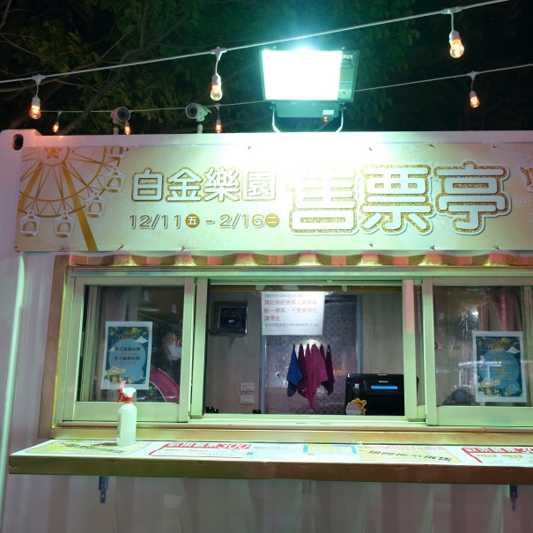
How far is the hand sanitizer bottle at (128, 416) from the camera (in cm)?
205.8
